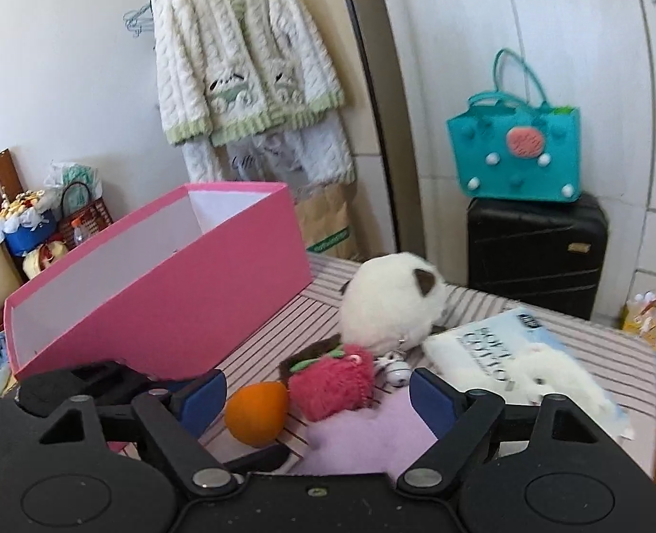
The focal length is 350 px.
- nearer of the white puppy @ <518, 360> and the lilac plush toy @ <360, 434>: The lilac plush toy
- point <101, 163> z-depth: 1224 millimetres
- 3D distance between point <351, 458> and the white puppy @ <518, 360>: 129 millimetres
